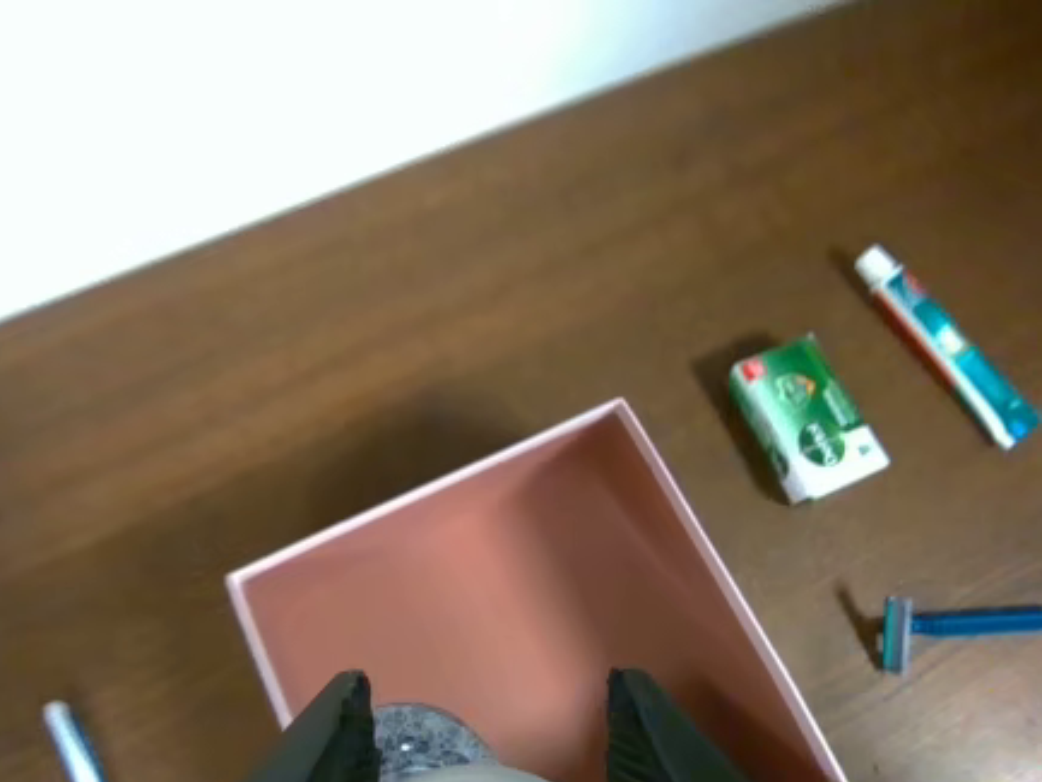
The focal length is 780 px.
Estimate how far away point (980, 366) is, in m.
0.472
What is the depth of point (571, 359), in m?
0.473
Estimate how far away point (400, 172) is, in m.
0.513
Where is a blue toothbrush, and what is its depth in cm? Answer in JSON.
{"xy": [68, 735], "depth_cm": 37.0}
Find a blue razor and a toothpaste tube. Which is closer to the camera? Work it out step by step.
Blue razor: pixel (992, 621), depth ≈ 42.6 cm
Toothpaste tube: pixel (1009, 419), depth ≈ 46.9 cm
Depths: 42.6 < 46.9
Answer: blue razor
